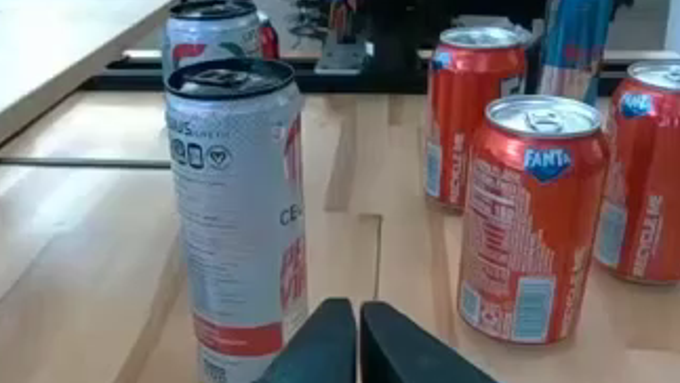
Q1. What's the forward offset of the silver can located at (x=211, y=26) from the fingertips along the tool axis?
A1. Approximately 30.9 centimeters

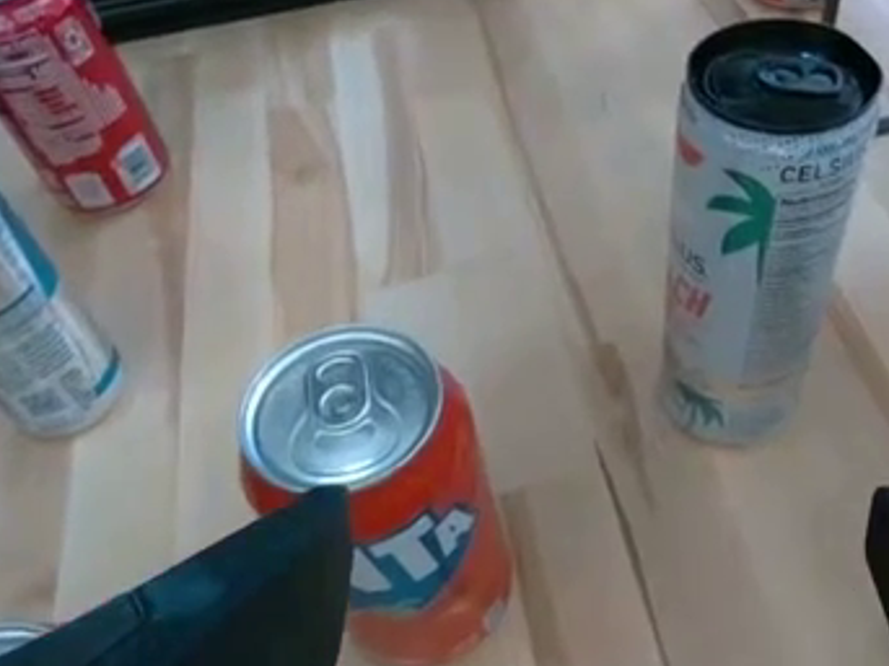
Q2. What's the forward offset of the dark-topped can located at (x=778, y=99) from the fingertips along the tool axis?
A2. Approximately 15.0 centimeters

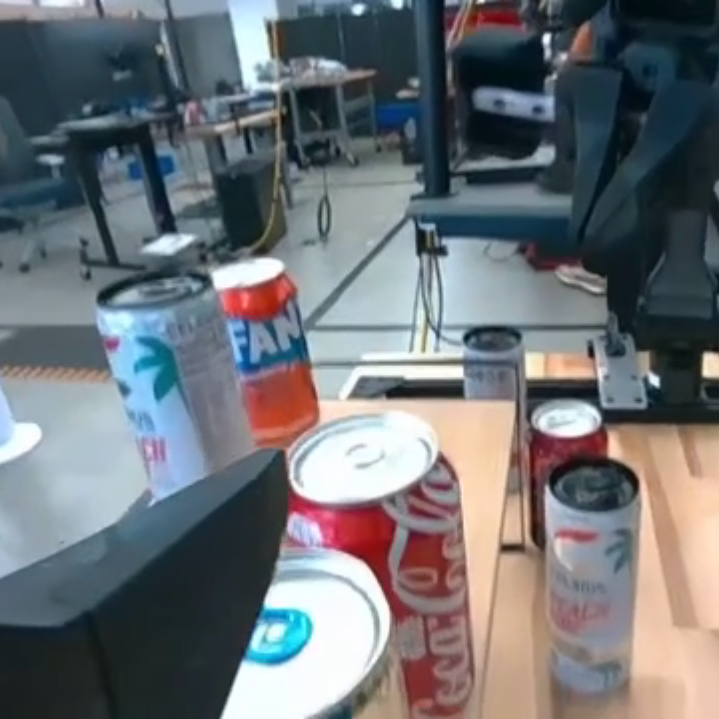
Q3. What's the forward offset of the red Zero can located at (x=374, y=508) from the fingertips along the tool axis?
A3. Approximately 8.0 centimeters

